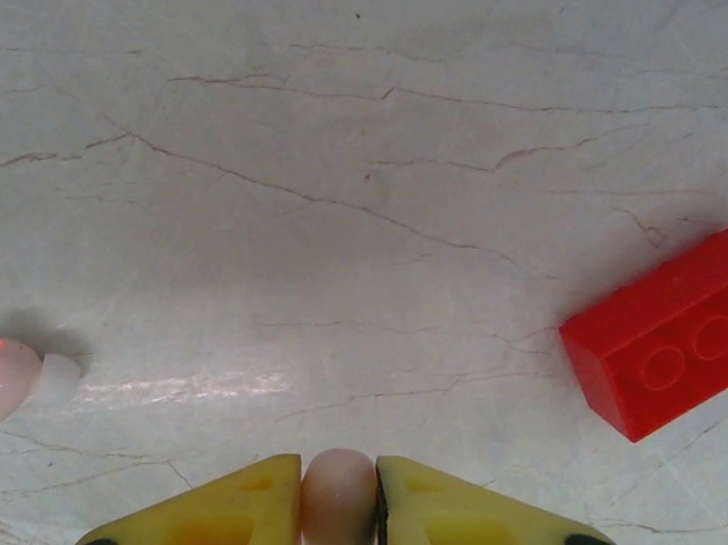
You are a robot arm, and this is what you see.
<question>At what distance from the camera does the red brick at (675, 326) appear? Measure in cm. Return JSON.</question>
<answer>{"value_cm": 14}</answer>
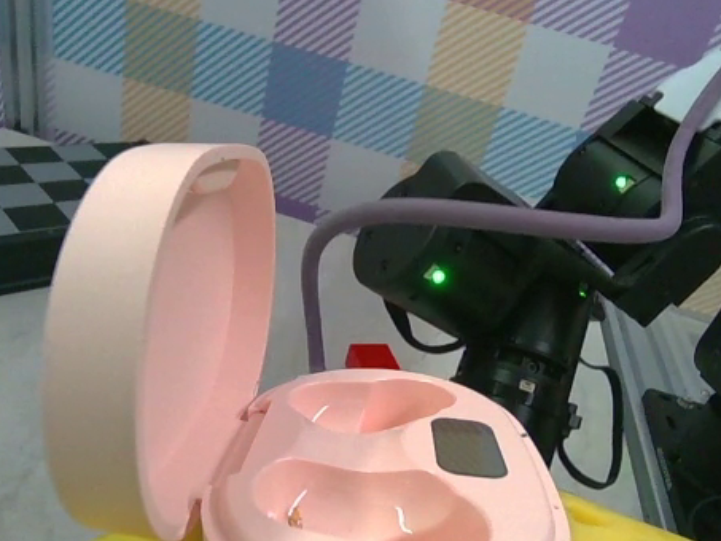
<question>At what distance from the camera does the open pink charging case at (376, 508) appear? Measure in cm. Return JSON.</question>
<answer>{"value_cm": 7}</answer>
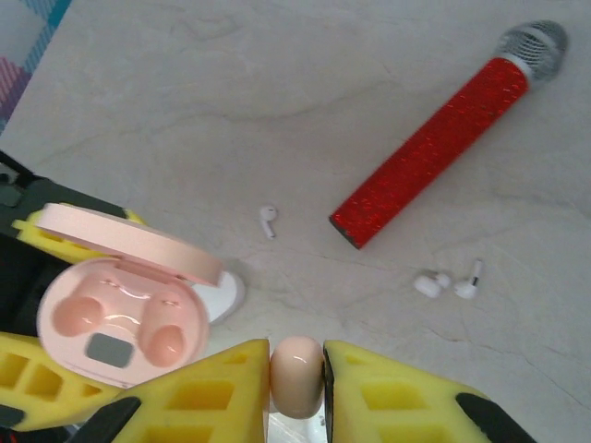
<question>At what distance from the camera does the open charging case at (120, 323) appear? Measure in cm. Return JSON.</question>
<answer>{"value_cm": 13}</answer>
